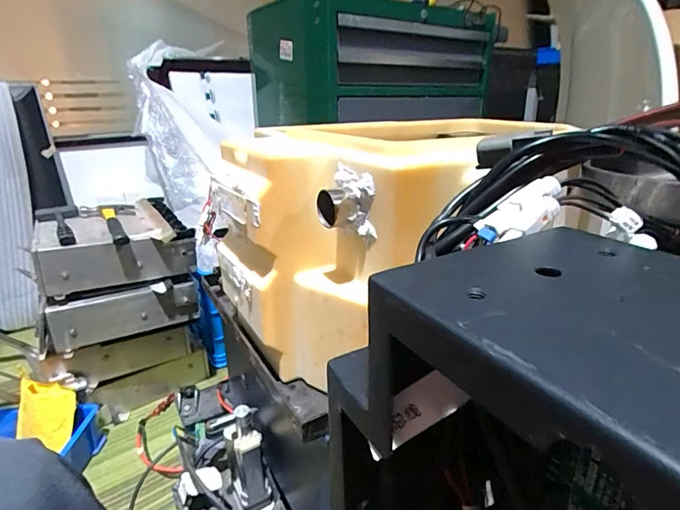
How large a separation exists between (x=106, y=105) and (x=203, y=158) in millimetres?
764

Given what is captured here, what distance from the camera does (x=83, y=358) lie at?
32.08 inches

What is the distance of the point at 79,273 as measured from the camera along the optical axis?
745 mm

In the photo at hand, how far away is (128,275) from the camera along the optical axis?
789 millimetres

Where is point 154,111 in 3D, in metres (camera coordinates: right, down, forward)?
(-0.665, -0.516, 1.504)

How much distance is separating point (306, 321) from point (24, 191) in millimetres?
1256

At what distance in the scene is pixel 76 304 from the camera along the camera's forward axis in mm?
762

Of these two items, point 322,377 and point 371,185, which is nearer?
point 371,185

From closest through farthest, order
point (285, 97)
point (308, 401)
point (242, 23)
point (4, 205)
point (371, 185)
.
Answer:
point (371, 185), point (308, 401), point (4, 205), point (242, 23), point (285, 97)

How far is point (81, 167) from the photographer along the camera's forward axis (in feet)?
4.96

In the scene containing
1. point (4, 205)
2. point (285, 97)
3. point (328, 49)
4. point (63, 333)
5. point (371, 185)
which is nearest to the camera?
point (371, 185)

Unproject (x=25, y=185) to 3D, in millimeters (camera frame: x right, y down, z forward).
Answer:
(-919, -202, 1225)

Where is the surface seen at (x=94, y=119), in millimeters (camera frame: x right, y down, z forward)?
(-1116, -615, 1907)

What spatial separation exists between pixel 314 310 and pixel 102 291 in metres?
0.60

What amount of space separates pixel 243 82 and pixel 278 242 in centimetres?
148.7

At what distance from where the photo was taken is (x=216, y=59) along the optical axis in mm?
1732

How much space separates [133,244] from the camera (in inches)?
30.74

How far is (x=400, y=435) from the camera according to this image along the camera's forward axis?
122 mm

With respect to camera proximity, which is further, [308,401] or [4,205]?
[4,205]

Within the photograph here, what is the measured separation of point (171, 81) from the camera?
1.62m

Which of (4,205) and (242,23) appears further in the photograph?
(242,23)

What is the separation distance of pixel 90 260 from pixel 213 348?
386 mm

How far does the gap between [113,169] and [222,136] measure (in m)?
0.41
